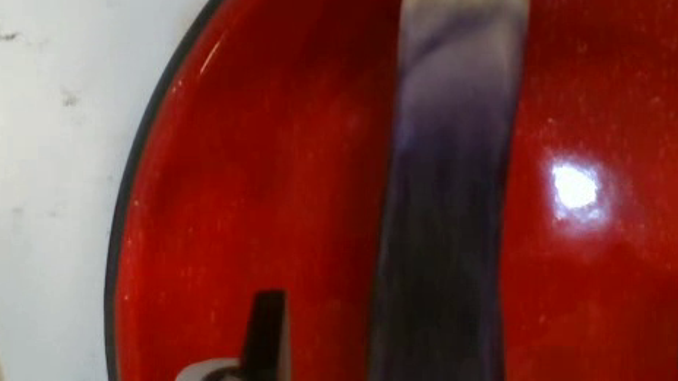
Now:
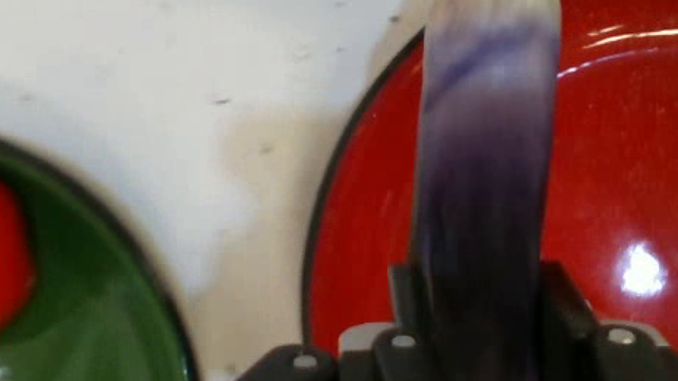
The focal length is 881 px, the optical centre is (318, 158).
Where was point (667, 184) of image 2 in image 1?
[587, 144]
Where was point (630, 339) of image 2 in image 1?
on the gripper
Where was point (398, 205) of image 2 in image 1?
[239, 176]
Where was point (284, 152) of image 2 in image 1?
[93, 105]
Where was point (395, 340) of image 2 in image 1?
on the gripper
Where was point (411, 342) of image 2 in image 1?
on the gripper
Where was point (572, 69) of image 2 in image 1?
out of view
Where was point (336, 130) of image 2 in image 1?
[162, 75]
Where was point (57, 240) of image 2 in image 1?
out of view
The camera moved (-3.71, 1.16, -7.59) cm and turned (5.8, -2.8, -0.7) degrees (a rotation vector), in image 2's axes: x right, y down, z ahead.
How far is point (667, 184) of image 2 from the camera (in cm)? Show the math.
Match in image 1: (587, 144)
Lens distortion: small
Corrected for the turn = (587, 144) rotated by (-5.8, 2.8, 0.7) degrees = (636, 238)
Parallax in y = 238 - 184 = 54 px
Pixels from centre = 238 - 158 = 80 px
Depth = (focal length * move down - pixels from centre * move ahead) / parallax = (881 * 1.16 - 80 * (-7.59)) / 54 = (1021.96 - (-607.2)) / 54 = 1629.16 / 54 = 30.2 cm
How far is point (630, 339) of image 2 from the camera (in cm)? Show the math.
Match in image 1: it moves with the camera, so can't triangulate
Depth by eye ~ 13.6 cm
